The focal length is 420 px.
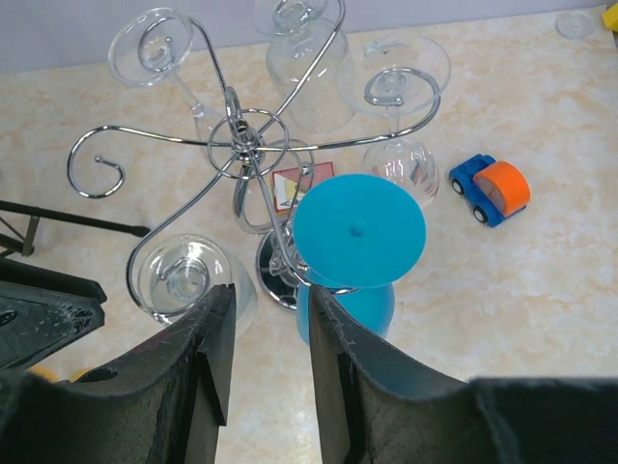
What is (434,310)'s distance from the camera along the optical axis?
1.787 ft

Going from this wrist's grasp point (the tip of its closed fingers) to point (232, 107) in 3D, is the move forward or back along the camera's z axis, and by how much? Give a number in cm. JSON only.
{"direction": "forward", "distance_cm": 11.5}

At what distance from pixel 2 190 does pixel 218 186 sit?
16.34 inches

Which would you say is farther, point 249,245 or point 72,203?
point 72,203

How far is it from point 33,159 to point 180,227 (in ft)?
1.12

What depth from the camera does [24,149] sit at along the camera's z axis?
2.410 ft

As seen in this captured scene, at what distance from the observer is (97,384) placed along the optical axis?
0.06 m

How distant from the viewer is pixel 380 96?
0.871 ft

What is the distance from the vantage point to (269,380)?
542 mm

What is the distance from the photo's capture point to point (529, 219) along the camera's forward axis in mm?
568

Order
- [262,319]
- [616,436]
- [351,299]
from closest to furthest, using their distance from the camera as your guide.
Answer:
[616,436]
[351,299]
[262,319]

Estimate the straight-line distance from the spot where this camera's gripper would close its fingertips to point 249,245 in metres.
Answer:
0.47

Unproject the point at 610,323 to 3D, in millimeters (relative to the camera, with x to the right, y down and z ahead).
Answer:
(356, 108, 514)

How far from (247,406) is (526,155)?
1.672 ft

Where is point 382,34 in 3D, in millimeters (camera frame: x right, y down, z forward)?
(121, -328, 702)

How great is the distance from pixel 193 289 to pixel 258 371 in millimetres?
338

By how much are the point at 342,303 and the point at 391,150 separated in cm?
38.0

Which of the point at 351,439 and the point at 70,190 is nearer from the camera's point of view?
the point at 351,439

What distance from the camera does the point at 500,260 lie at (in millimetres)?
555

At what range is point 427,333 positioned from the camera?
53.7 centimetres

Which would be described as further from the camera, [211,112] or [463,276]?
[211,112]

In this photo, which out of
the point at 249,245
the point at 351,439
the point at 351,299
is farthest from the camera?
the point at 249,245

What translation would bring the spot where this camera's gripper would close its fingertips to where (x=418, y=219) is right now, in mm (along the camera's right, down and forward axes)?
(77, -28, 96)

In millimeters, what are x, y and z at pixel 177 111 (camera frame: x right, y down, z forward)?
(-229, -209, 711)

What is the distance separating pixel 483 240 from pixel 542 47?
0.33m

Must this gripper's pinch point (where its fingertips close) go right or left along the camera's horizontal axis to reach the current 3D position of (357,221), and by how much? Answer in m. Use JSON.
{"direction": "right", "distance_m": 0.043}

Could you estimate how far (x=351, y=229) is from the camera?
0.24 metres
